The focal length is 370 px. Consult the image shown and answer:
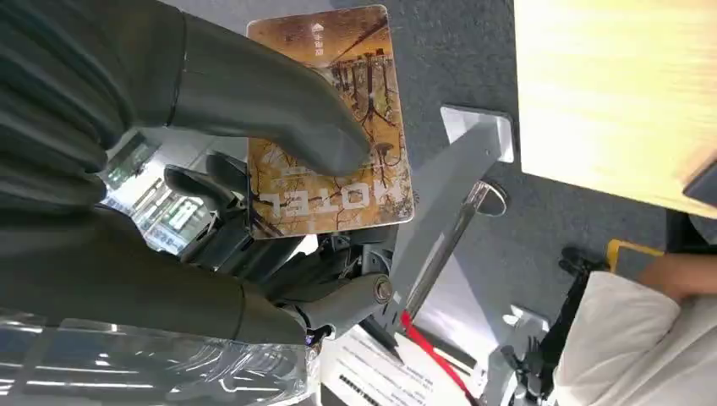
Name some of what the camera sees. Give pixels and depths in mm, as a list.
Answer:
- card [330, 200]: 119 mm

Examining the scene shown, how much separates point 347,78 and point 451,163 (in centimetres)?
145.2

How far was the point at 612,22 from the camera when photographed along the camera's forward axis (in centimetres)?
30.2

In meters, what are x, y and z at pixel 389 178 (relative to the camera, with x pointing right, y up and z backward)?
(0.010, 0.009, -0.118)

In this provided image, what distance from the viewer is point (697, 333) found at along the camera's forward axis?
53.8 cm

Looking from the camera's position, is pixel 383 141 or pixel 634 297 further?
pixel 634 297

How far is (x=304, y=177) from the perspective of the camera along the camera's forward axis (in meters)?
0.119

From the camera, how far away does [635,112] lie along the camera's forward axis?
35.6 cm

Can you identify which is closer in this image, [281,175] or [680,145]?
[281,175]

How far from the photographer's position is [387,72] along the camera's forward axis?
0.389 ft

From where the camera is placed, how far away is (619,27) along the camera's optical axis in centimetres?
30.3

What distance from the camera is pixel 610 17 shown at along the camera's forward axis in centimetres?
30.0

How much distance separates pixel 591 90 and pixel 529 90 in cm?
6.0

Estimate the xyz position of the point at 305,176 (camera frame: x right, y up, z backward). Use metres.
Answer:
(-0.018, 0.009, -0.119)

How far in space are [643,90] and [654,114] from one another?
31 millimetres

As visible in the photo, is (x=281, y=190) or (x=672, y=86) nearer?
(x=281, y=190)

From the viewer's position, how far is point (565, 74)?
1.192ft

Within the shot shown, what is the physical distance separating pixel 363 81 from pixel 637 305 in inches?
27.20
